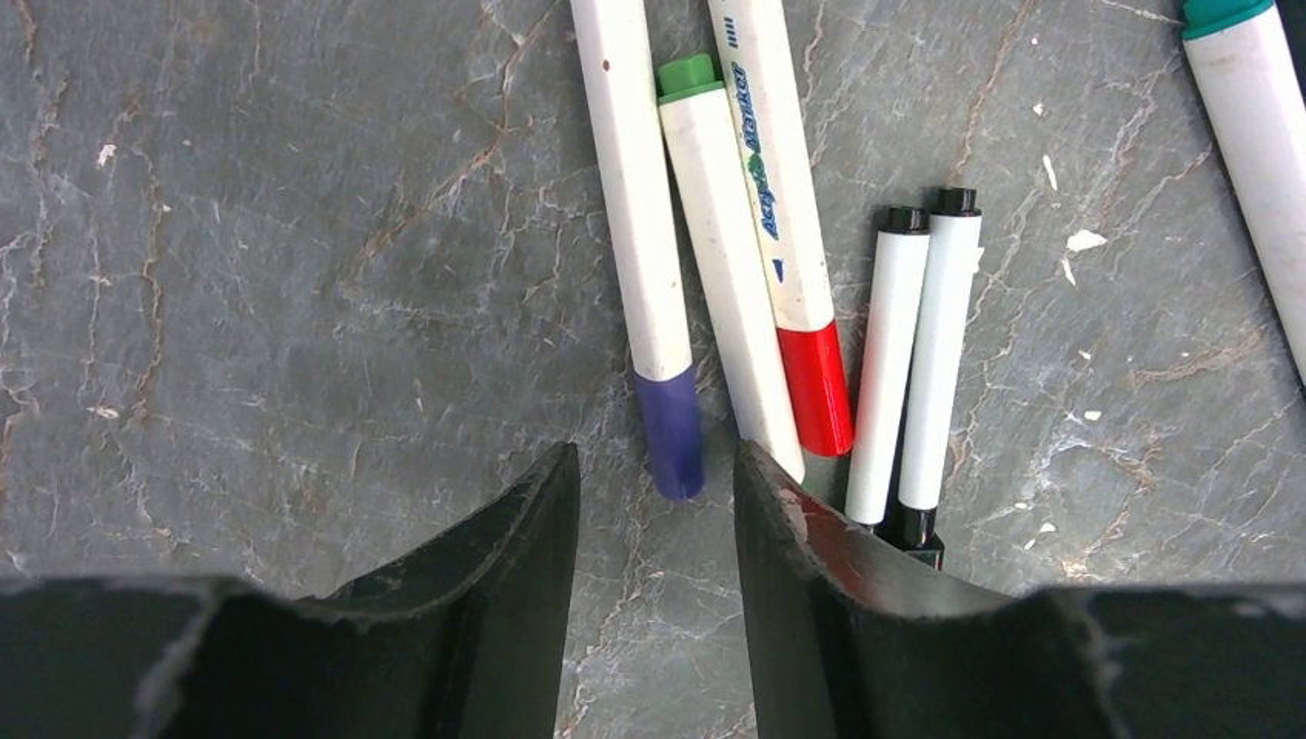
How about the purple cap at column 667, row 425, does it exceed 3 centimeters across? Yes or no?

No

For this image, determine the depth of the teal-ended pen at column 1255, row 139. (in cm) Round it. Number only.

13

Can you estimate how far the grey stone-patterned table at column 277, row 277 is from the red cap at column 815, row 385 (cm)? Round it. Number only.

12

